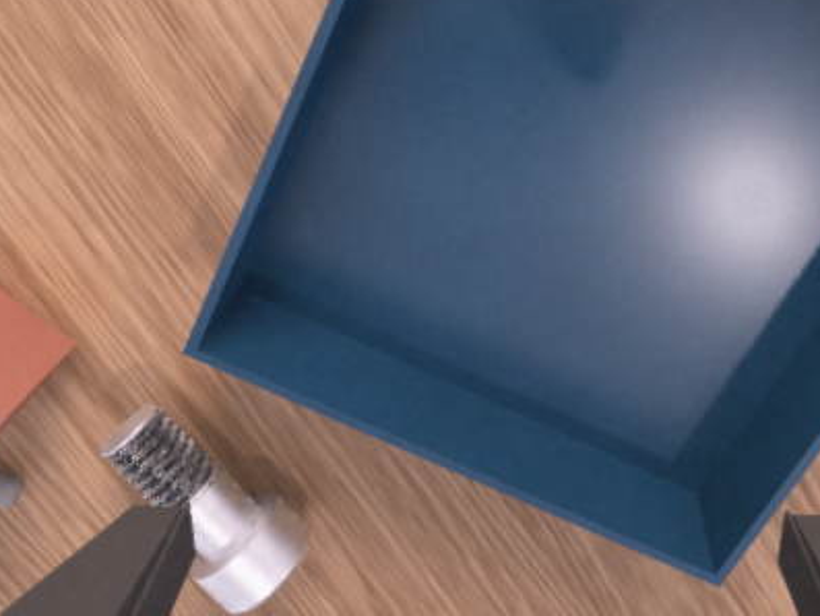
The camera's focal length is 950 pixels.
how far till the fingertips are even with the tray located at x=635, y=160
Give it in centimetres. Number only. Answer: 11.5
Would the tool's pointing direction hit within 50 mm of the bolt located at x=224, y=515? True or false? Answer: false
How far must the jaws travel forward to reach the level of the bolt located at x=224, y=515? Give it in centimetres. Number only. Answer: 10.2
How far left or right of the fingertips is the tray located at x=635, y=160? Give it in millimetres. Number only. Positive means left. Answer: -35
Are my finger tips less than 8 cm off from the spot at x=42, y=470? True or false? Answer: false
